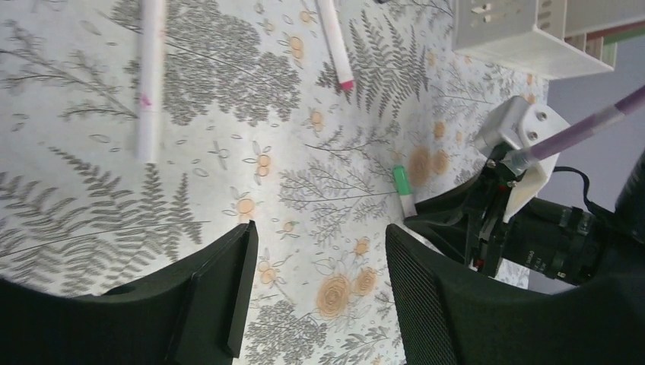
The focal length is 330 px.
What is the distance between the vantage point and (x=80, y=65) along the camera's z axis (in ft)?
0.573

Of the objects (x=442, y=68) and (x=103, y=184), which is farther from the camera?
(x=442, y=68)

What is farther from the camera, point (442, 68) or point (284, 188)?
point (442, 68)

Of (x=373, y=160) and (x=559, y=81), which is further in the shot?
(x=559, y=81)

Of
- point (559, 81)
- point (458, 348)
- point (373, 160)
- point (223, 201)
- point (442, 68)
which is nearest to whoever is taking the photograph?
point (458, 348)

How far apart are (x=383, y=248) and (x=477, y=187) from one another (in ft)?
0.397

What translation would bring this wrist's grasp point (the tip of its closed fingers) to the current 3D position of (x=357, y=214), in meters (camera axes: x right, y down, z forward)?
(0.034, 0.008, 0.167)

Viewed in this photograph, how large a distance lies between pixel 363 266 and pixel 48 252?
9.71 inches

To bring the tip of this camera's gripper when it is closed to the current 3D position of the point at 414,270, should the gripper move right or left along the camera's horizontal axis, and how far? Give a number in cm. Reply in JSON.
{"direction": "right", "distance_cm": 3.0}

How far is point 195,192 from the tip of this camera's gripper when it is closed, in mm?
110

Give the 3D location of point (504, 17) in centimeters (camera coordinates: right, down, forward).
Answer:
(19.0, -17.7, 34.1)

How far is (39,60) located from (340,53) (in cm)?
19.7

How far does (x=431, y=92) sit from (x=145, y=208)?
314mm

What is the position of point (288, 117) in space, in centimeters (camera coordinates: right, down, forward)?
(-2.8, -5.4, 25.9)

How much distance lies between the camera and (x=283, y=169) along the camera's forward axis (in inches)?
10.24

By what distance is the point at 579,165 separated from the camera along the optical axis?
61.4 cm

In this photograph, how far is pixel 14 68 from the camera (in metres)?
0.160

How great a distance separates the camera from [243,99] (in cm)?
23.4

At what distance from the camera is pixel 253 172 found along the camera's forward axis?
244 millimetres

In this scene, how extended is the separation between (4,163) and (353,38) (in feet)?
0.847

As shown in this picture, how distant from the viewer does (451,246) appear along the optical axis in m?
0.307

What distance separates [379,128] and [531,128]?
0.471 ft

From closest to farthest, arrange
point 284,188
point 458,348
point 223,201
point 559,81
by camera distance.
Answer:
point 458,348 → point 223,201 → point 284,188 → point 559,81

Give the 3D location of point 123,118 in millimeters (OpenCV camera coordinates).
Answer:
(-117, -40, 189)

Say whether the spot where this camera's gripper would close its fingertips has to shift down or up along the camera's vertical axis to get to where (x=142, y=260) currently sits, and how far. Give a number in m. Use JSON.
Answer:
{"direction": "down", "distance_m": 0.028}

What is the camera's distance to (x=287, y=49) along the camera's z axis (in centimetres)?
25.2

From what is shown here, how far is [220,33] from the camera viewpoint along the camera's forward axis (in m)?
0.220
